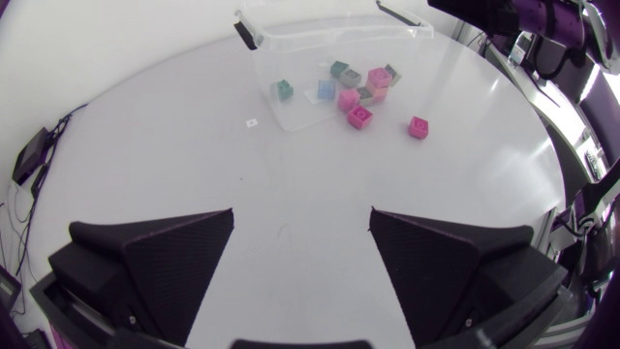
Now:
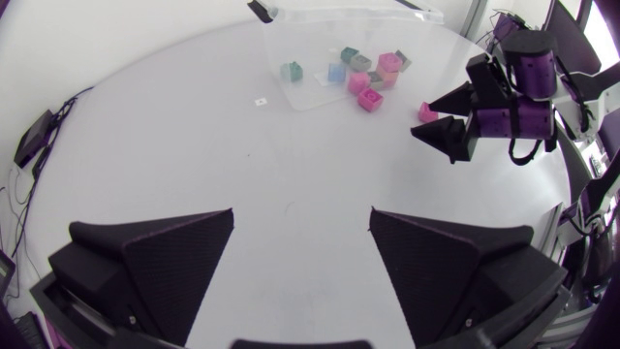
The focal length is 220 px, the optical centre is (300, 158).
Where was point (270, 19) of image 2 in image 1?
[255, 47]
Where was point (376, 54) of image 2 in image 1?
[366, 69]
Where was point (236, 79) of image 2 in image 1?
[227, 99]
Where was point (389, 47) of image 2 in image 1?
[379, 62]
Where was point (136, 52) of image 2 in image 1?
[126, 69]
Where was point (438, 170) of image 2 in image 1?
[428, 185]
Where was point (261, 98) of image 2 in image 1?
[251, 119]
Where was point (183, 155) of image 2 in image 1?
[177, 178]
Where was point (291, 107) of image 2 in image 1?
[281, 127]
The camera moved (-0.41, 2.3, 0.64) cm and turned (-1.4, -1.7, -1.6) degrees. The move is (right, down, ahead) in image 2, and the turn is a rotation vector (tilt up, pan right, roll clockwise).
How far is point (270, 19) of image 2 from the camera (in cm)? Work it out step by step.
Match in image 1: (255, 47)
Lens distortion: too large to triangulate
Estimated depth ≈ 22.1 cm
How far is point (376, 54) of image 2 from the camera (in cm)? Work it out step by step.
Match in image 1: (366, 69)
Lens distortion: too large to triangulate
Estimated depth ≈ 30.6 cm
